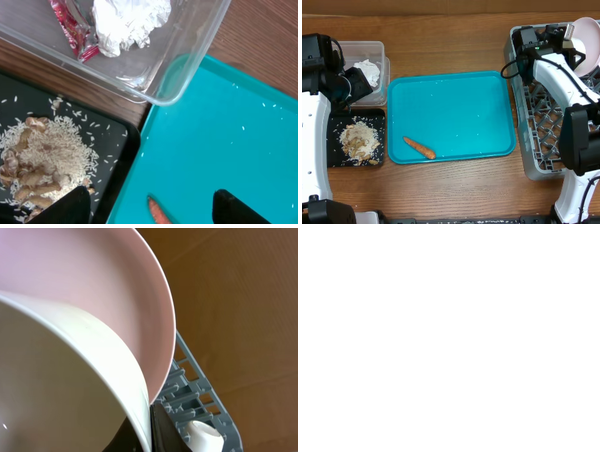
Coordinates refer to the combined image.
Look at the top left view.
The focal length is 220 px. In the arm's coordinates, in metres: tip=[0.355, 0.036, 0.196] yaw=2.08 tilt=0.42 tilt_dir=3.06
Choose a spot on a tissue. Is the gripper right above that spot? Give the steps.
Tissue: pixel (129, 23)
Going straight down, the gripper lands at: (115, 130)
Error right in the image ≈ 0.014 m
Error up in the image ≈ 0.126 m
Image right, in the arm's axes = (cos(yaw), sin(yaw)) = (cos(2.08), sin(2.08)) = (-0.487, 0.873)
Image up, in the arm's axes = (-sin(yaw), cos(yaw)) = (-0.873, -0.487)
Move = error right × image right + error up × image up = 0.014 × (-0.487, 0.873) + 0.126 × (-0.873, -0.487) = (-0.117, -0.049) m
New position = tip + move = (0.355, 0.036) + (-0.117, -0.049) = (0.238, -0.013) m
Distance to move = √((-0.117)² + (-0.049)²) = 0.127 m
Lined up (within 0.02 m)? 0.127 ≥ 0.02, so no
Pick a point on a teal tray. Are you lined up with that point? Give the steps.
Teal tray: pixel (258, 147)
Going straight down, the gripper lands at: (115, 130)
Error right in the image ≈ 0.223 m
Error up in the image ≈ -0.033 m
Image right, in the arm's axes = (cos(yaw), sin(yaw)) = (cos(2.08), sin(2.08)) = (-0.487, 0.873)
Image up, in the arm's axes = (-sin(yaw), cos(yaw)) = (-0.873, -0.487)
Move = error right × image right + error up × image up = 0.223 × (-0.487, 0.873) + (-0.033) × (-0.873, -0.487) = (-0.080, 0.211) m
New position = tip + move = (0.355, 0.036) + (-0.080, 0.211) = (0.275, 0.247) m
Distance to move = √((-0.080)² + 0.211²) = 0.226 m
Lined up (within 0.02 m)? 0.226 ≥ 0.02, so no
